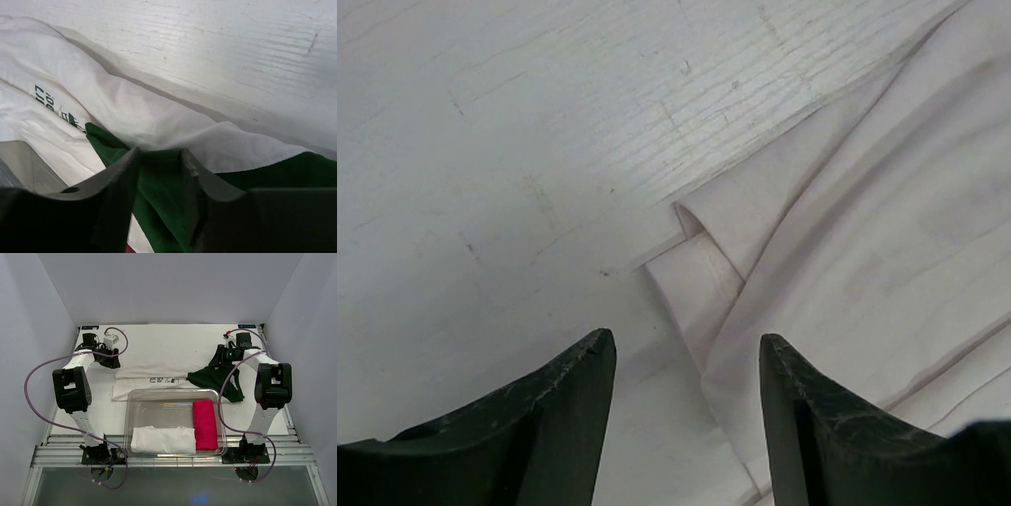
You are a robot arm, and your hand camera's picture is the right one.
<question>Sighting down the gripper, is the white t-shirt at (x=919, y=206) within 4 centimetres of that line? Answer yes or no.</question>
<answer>no</answer>
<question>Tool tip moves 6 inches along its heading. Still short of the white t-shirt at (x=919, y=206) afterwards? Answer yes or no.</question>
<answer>no</answer>
